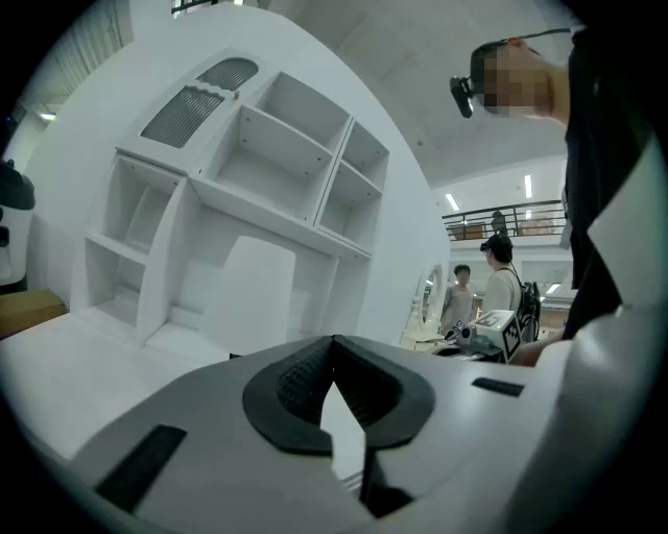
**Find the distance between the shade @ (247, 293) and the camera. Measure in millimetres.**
About 217 millimetres from the camera.

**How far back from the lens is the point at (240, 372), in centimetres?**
It's about 6 centimetres away.

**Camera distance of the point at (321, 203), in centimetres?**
It's about 53 centimetres away.

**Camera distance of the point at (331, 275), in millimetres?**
It's roughly 853 millimetres from the lens.

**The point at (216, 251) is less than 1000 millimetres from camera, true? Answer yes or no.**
Yes

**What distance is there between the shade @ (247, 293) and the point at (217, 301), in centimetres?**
Roughly 6 centimetres.

